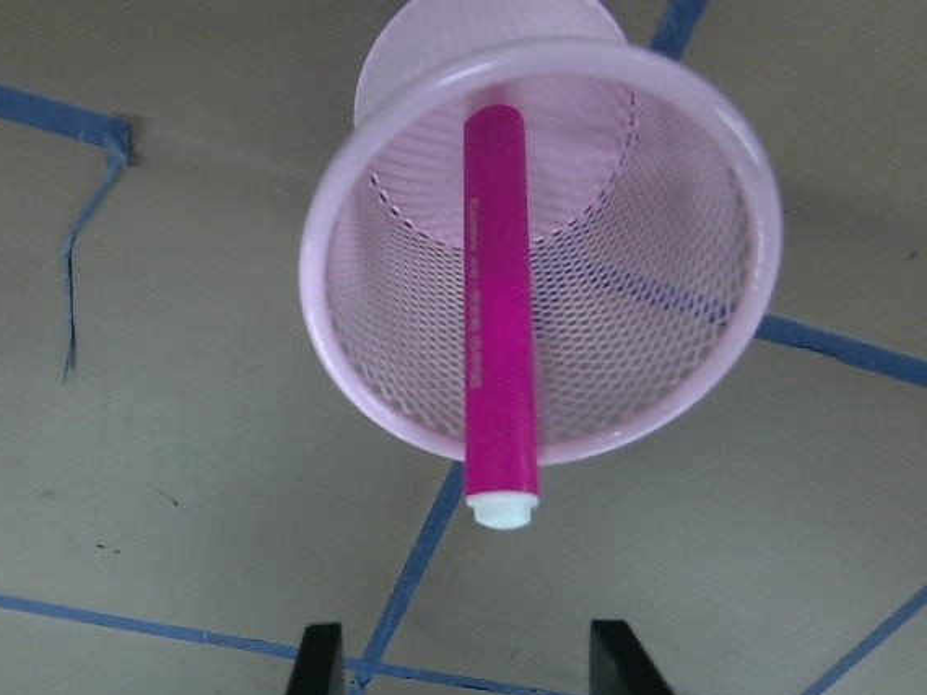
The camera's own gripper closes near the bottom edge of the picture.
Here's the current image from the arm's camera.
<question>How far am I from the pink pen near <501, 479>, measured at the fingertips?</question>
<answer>around 4.2 centimeters</answer>
